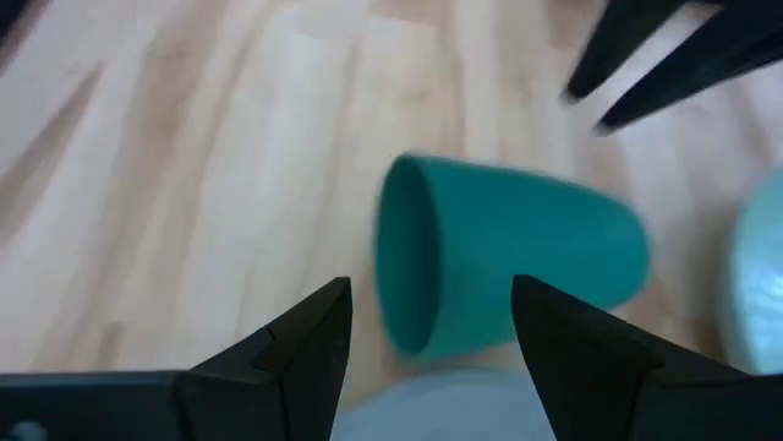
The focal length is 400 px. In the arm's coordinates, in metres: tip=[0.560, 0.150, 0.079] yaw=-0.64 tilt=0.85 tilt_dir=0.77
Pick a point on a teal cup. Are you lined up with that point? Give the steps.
Teal cup: at (482, 224)
Where the gripper would land if it went straight down: (393, 339)
Gap right in the image ≈ 0.020 m
Gap up in the image ≈ 0.027 m
Image right, in the arm's axes = (cos(yaw), sin(yaw)) = (cos(-0.64), sin(-0.64)) = (0.802, -0.597)
Image up, in the arm's axes = (-sin(yaw), cos(yaw)) = (0.597, 0.802)
Move = gap right × image right + gap up × image up = 0.020 × (0.802, -0.597) + 0.027 × (0.597, 0.802) = (0.032, 0.010) m
Target = tip + move = (0.560, 0.150) + (0.032, 0.010) = (0.592, 0.160) m
Length of the move = √(0.032² + 0.010²) = 0.034 m
Lined up (within 0.02 m)? 0.034 ≥ 0.02, so no
